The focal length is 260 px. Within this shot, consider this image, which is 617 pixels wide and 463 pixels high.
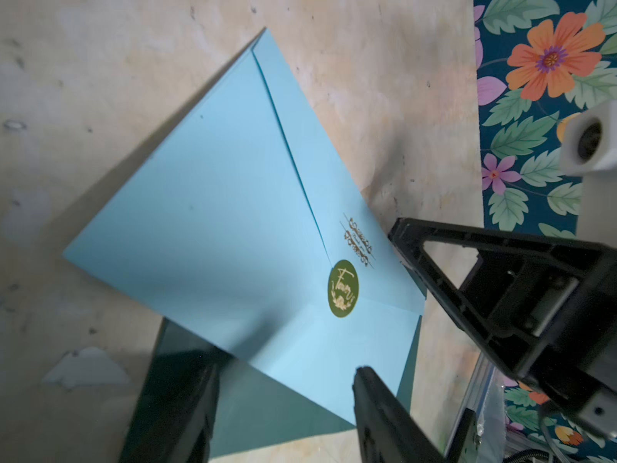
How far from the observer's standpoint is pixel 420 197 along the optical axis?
23.2 cm

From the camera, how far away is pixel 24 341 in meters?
0.059

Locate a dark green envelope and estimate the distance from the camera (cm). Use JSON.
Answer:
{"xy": [264, 404], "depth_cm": 11.1}

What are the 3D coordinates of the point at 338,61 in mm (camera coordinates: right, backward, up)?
(17, -149, 90)

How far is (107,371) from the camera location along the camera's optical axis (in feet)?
0.235

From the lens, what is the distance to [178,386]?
0.086m

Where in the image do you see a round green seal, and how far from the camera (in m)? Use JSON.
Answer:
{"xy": [343, 289], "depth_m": 0.149}

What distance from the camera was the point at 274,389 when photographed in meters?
0.115

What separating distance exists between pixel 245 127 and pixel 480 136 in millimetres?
467

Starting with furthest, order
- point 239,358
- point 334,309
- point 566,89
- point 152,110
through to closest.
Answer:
point 566,89 → point 334,309 → point 239,358 → point 152,110

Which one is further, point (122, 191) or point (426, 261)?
point (426, 261)

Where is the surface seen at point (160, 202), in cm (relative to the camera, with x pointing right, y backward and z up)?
(-4.7, -7.8, 0.9)

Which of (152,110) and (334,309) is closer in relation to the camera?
(152,110)

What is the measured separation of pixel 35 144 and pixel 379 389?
0.114 metres

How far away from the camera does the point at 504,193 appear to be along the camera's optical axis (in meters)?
0.445

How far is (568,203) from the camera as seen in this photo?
1.328ft

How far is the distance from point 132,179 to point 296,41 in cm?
9.9

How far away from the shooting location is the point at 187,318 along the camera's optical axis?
0.280 ft

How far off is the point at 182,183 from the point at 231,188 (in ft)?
0.059
